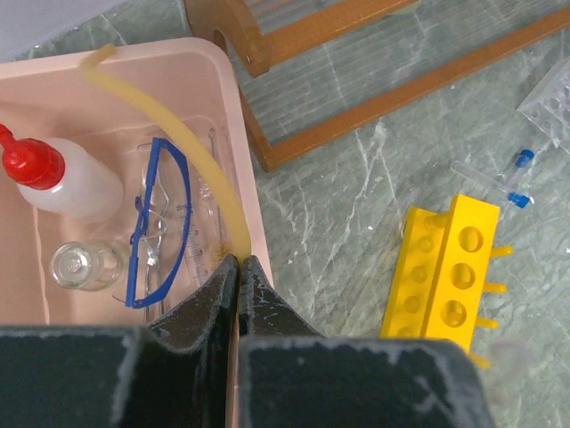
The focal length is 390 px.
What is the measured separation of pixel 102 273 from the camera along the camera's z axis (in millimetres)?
314

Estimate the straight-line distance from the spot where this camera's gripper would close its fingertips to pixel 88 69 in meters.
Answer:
0.20

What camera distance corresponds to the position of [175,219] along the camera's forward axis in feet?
1.27

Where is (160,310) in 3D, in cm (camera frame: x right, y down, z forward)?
(-12.5, 9.7, 37.6)

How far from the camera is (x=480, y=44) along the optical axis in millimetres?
462

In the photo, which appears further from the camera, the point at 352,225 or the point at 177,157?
the point at 352,225

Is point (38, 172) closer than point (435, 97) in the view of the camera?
Yes

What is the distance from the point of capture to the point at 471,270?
0.33 metres

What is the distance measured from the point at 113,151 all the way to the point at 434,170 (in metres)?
0.34

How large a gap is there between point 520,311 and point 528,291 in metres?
0.02

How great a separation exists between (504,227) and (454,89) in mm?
165

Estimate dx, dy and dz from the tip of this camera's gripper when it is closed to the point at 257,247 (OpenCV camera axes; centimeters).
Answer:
(-0.2, 0.4, 10.8)

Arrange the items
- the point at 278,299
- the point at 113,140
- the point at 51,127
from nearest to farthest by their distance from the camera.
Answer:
the point at 278,299
the point at 51,127
the point at 113,140

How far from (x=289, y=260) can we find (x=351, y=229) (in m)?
0.07

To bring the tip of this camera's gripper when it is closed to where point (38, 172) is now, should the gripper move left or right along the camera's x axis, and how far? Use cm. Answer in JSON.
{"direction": "left", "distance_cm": 15.3}

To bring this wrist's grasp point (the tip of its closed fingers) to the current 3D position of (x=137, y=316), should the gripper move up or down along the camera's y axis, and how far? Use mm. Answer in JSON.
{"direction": "down", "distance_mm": 84}

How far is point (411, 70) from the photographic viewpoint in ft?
1.46

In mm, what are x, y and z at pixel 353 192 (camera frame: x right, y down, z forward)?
(72, -24, 421)

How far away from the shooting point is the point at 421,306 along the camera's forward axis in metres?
0.40

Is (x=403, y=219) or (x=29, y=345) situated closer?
(x=29, y=345)

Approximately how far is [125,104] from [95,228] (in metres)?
0.14

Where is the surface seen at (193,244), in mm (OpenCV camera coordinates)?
(-93, 31, 385)

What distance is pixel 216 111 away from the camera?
33.0 centimetres

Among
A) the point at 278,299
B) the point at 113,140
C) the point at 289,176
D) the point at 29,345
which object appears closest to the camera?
the point at 29,345

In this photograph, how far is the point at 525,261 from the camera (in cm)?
43.4

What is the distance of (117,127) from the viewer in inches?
13.89

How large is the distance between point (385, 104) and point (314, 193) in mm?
119
